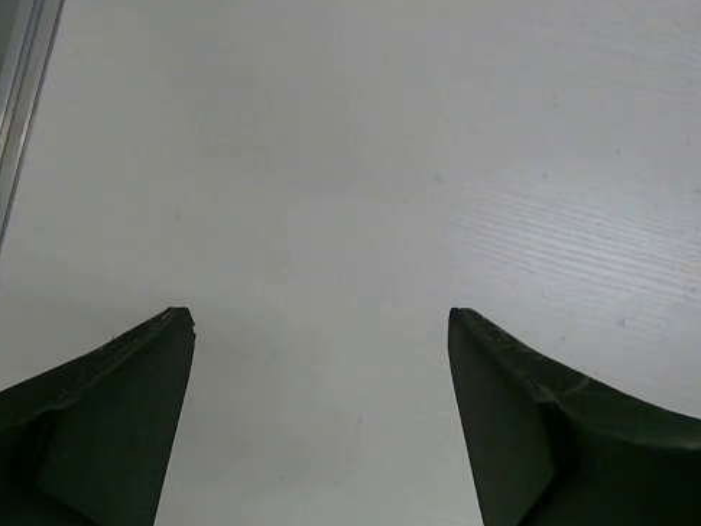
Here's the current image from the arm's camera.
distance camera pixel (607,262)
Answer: The camera is 324 millimeters from pixel (607,262).
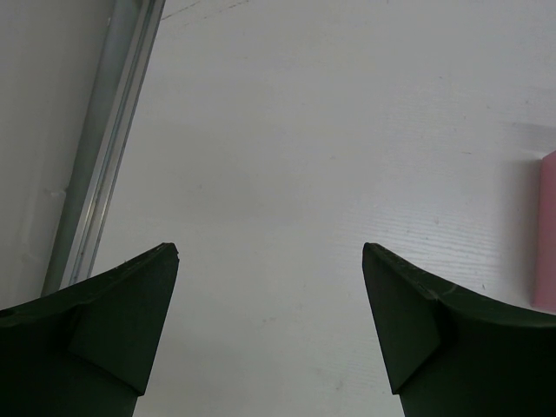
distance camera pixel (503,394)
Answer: The camera is 60 millimeters from pixel (503,394).
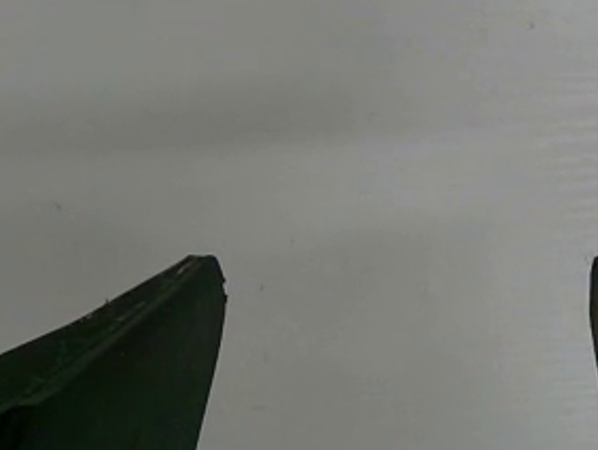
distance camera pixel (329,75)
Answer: The camera is 227 millimeters from pixel (329,75).
